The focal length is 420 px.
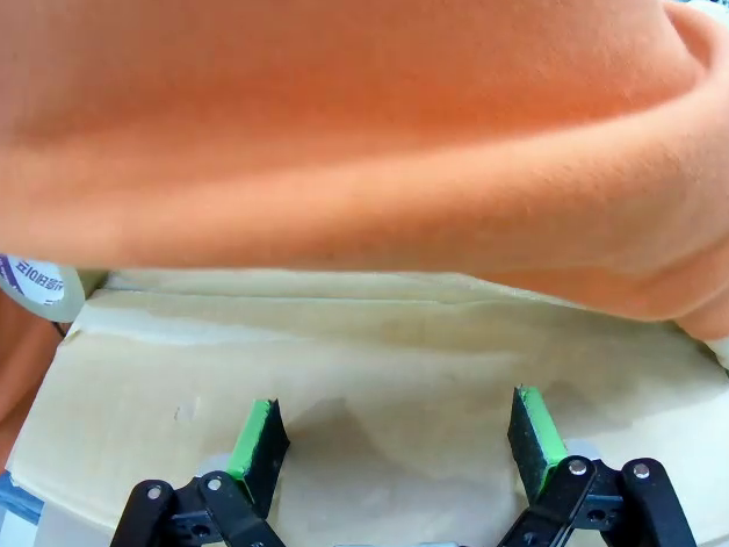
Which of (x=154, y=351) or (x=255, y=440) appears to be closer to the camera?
(x=255, y=440)

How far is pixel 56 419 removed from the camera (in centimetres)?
14.9

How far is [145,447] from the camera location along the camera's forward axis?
141 mm

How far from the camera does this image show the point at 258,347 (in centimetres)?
17.4

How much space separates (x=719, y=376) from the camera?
0.136 metres

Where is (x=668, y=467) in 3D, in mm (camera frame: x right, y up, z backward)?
(112, -71, -114)

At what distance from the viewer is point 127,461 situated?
136 mm

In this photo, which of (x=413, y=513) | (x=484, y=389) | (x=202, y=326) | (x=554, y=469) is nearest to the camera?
(x=554, y=469)

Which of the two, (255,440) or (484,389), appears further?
(484,389)

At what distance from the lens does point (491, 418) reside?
14.1 centimetres

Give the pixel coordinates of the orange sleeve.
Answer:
[340,132]

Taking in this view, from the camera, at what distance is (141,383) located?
163 millimetres

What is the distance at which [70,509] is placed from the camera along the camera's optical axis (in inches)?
4.78

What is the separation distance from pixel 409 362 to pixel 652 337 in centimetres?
11.3

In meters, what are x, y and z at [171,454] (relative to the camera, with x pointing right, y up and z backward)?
(-0.073, -0.069, -0.138)

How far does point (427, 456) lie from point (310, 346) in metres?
0.068

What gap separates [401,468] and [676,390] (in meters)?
0.119
